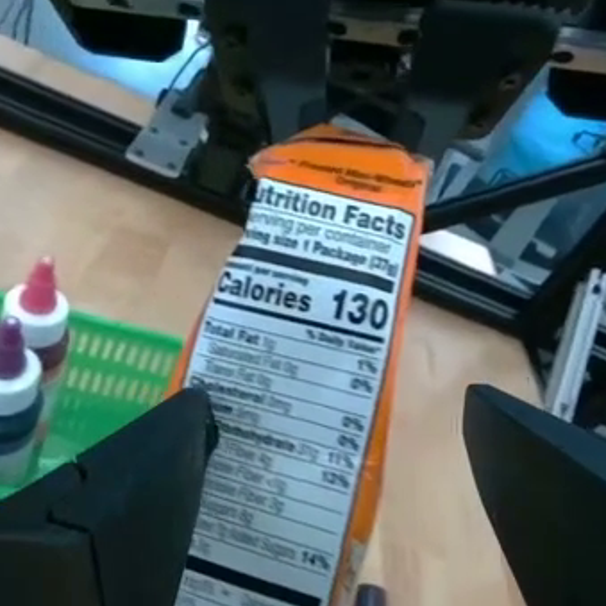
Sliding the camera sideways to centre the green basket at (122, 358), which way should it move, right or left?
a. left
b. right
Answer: a
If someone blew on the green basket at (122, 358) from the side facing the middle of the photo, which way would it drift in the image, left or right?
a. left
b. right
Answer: a
